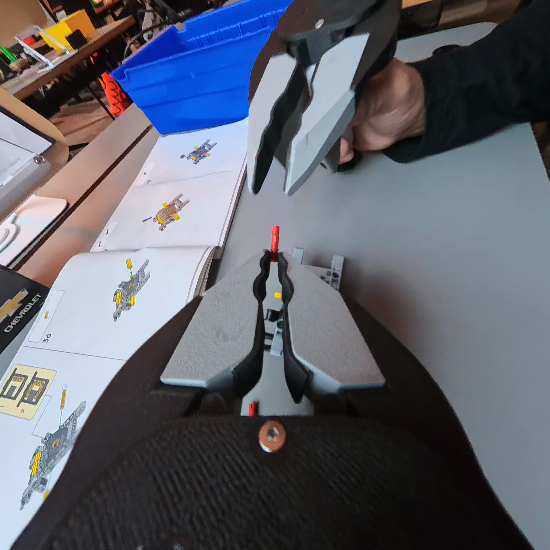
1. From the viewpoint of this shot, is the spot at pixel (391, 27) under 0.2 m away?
yes
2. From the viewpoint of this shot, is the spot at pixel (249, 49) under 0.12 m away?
no
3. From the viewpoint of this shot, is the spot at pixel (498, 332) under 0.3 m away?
yes
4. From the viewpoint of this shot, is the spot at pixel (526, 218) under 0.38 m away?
yes
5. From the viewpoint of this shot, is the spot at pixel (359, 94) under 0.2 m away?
yes
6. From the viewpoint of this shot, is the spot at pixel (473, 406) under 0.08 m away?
no
